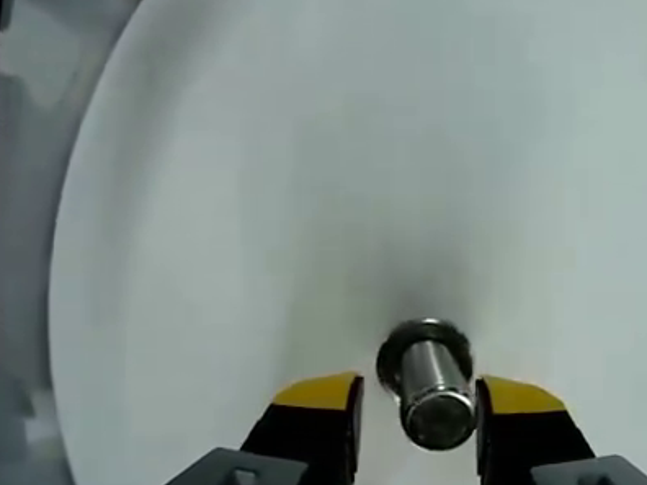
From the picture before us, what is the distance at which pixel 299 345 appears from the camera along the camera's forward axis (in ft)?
0.474

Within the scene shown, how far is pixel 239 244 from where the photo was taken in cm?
15.4

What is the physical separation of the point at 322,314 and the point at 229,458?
8.5 centimetres

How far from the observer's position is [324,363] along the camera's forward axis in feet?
0.465

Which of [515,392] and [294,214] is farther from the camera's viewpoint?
[294,214]

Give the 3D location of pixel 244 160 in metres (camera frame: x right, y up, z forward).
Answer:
(-0.038, 0.037, 0.157)

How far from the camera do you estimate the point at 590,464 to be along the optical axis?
45 millimetres

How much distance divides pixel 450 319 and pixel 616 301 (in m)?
0.080

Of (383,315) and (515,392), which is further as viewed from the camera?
(383,315)

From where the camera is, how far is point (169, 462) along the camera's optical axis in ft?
0.524

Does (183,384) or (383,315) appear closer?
(383,315)

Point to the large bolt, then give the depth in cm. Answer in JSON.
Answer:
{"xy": [433, 386], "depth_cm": 7.4}

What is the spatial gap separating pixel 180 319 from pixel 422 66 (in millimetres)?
166

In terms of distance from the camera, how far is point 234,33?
6.57 inches

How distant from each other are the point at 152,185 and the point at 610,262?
22.8 centimetres

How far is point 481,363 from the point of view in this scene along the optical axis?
0.127 meters

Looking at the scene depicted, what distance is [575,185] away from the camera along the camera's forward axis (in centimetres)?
12.1

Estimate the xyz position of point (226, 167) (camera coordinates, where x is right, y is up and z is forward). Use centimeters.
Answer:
(-4.7, 3.5, 15.9)
